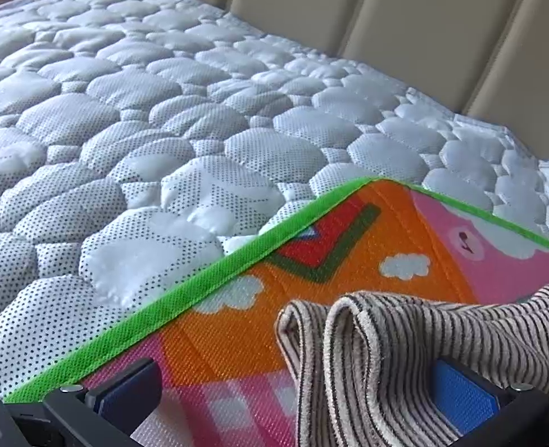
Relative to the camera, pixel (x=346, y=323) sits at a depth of 5.5 inches.
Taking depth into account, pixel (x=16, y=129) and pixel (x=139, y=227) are 5.4 inches apart.
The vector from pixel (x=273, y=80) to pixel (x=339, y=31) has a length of 7.5 inches.
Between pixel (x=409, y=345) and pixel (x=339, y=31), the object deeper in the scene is pixel (x=339, y=31).
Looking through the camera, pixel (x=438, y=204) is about 11.7 inches away.
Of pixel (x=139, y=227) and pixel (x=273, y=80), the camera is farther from pixel (x=273, y=80).
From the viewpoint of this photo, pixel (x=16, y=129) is 10.0 inches away.
